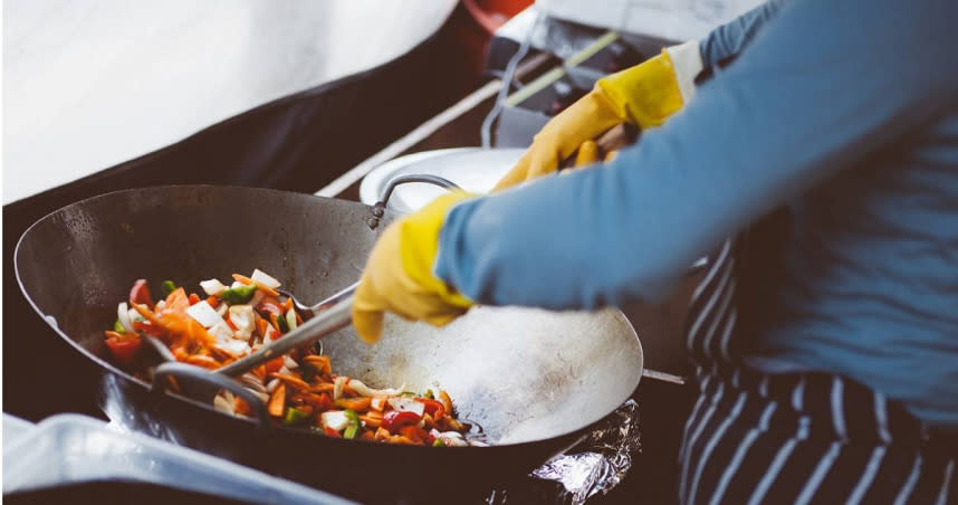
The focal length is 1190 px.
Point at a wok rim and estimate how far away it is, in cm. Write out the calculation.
Pixel: (250, 421)
Edges: (13, 269), (612, 412)
Apparent span = sqrt((612 - 13)**2 + (412 - 269)**2) = 616 px
True span ~ 52.7 cm
Depth = focal length * true span / apparent span = 1190 * 52.7 / 616 = 101.8 cm
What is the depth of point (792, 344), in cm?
93.3
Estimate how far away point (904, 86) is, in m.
0.767
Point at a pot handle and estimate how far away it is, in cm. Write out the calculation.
Pixel: (211, 383)
Edges: (156, 367), (268, 413)
Apparent span = sqrt((268 - 156)**2 + (413 - 367)**2) = 121 px
True span ~ 9.3 cm
Depth = focal length * true span / apparent span = 1190 * 9.3 / 121 = 91.5 cm
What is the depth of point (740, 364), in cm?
96.7
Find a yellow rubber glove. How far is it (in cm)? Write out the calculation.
Pixel: (613, 108)
Edges: (492, 189), (700, 55)
Apparent span = sqrt((700 - 492)**2 + (189 - 55)**2) = 247 px
True span ~ 24.2 cm
Depth = focal length * true span / apparent span = 1190 * 24.2 / 247 = 116.6 cm
